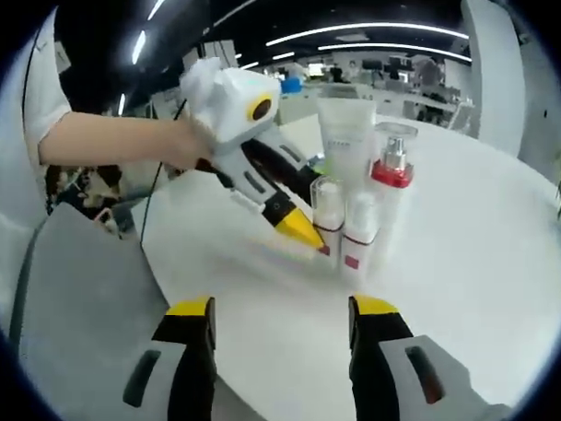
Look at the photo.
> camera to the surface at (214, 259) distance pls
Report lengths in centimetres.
About 28.3 centimetres.
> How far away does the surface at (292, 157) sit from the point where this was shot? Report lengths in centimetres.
About 20.3 centimetres.
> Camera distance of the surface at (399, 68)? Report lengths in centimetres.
About 301.4 centimetres.
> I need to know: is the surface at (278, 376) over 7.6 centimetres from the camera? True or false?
True.
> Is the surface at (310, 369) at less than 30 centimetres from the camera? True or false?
True.
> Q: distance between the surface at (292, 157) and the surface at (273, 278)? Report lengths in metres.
About 0.150 metres.
